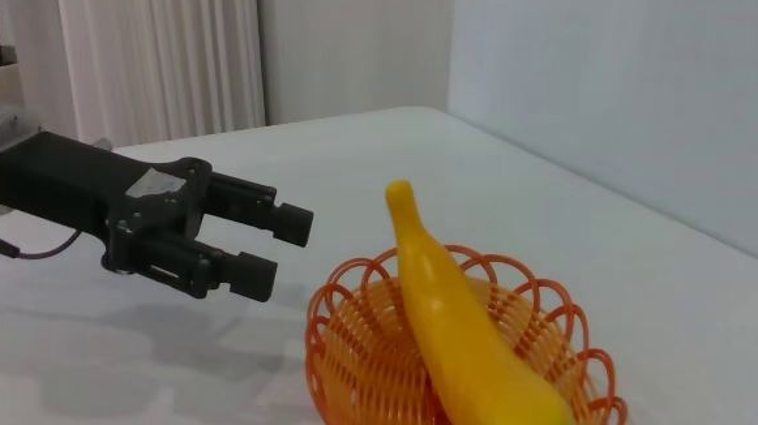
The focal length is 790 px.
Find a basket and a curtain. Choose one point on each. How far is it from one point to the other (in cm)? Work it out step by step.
Basket: pixel (380, 400), depth ≈ 35.5 cm
Curtain: pixel (159, 14), depth ≈ 172.8 cm
Difference across the image ≈ 67.7 cm
Depth difference = 172.8 - 35.5 = 137.3 cm
Straight-line distance = √(difference across the image² + depth difference²) = √(67.7² + 137.3²) = 153.1 cm
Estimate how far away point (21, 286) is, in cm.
48.3
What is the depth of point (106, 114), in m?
1.757
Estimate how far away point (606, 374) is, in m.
0.391
